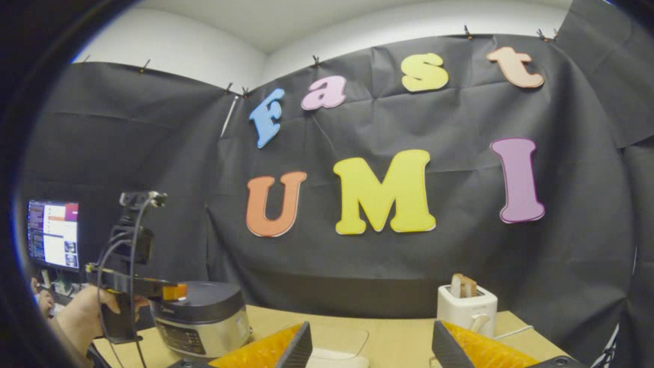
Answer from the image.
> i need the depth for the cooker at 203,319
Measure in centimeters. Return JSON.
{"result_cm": 37.8}
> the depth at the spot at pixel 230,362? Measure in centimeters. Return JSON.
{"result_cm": 7.8}
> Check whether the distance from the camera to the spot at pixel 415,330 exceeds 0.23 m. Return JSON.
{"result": true}
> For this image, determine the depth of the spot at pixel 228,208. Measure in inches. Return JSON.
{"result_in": 45.5}
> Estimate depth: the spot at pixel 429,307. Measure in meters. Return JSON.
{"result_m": 0.645}
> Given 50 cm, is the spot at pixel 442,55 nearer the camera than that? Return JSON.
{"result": false}
